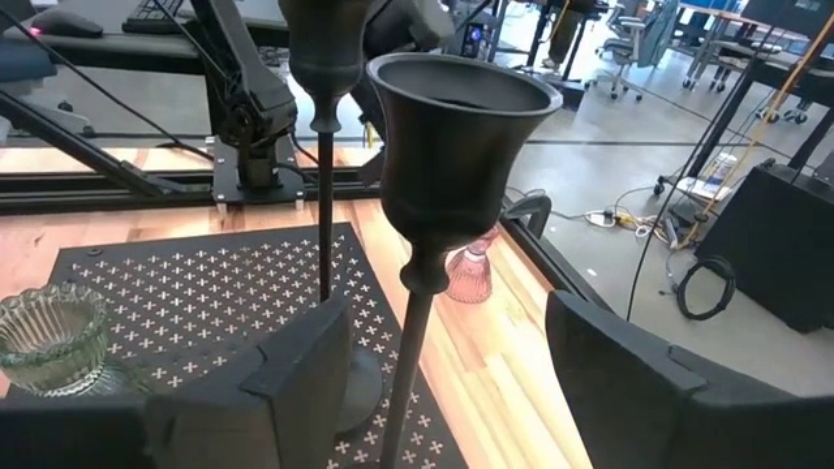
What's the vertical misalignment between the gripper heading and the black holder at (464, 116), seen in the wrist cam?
up 4.9 centimeters
